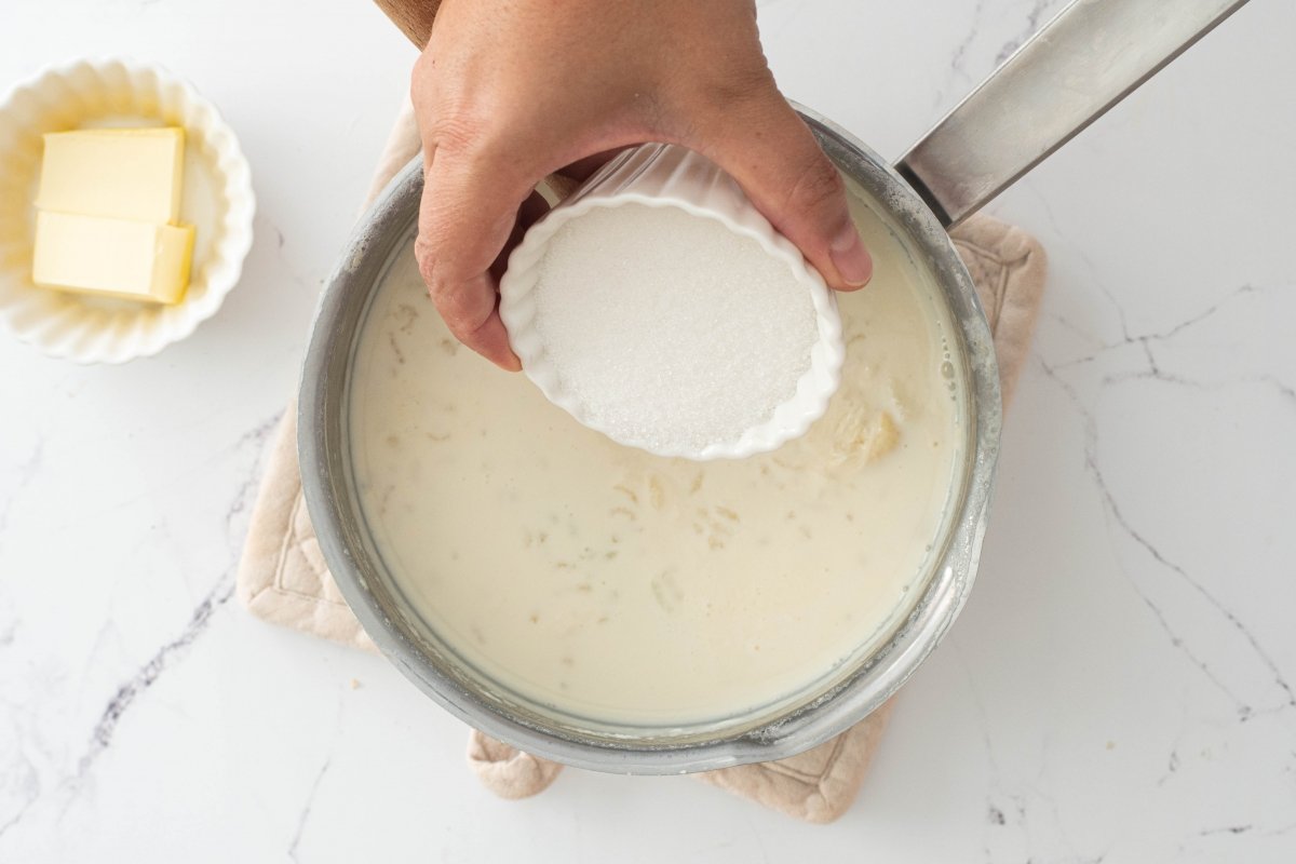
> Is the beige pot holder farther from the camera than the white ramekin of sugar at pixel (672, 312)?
Yes
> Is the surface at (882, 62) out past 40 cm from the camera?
Yes
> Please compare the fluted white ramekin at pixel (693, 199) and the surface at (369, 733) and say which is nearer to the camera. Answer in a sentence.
Checking the fluted white ramekin at pixel (693, 199) against the surface at (369, 733), the one with less depth is the fluted white ramekin at pixel (693, 199).
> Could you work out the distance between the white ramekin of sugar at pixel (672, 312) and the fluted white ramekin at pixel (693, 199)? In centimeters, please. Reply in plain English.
Straight-line distance, the white ramekin of sugar at pixel (672, 312) to the fluted white ramekin at pixel (693, 199): 3.2 cm.
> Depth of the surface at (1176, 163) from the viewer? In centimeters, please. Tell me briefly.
The surface at (1176, 163) is at a depth of 49.5 cm.
